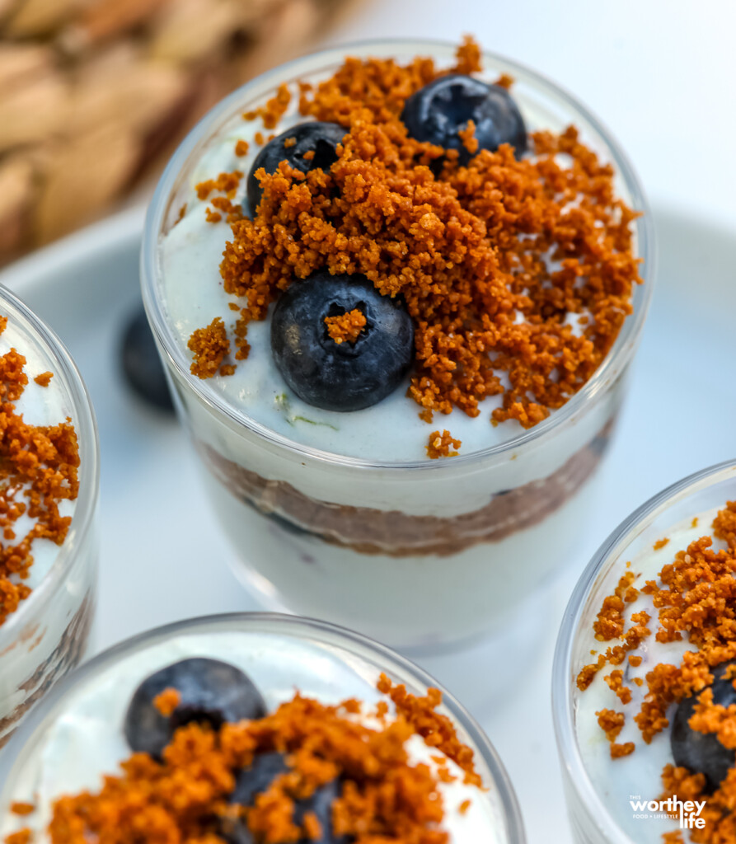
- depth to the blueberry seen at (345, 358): 7.0 inches
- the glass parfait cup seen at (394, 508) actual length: 3.0 inches
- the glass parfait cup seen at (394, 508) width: 2.0 inches
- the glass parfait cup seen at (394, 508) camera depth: 7.3 inches
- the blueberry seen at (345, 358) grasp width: 0.6 inches
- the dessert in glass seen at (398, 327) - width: 2.3 inches
